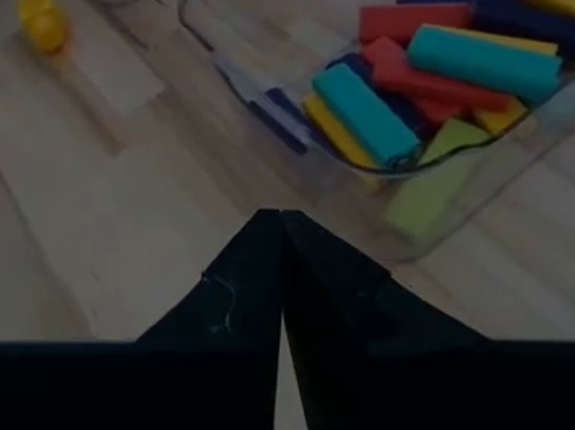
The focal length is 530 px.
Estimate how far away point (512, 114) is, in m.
0.295
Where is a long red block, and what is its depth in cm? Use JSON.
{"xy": [395, 78], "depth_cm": 31.0}
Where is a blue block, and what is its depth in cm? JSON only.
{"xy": [354, 104], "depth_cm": 30.4}
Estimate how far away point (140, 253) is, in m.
0.318
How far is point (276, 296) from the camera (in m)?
0.070
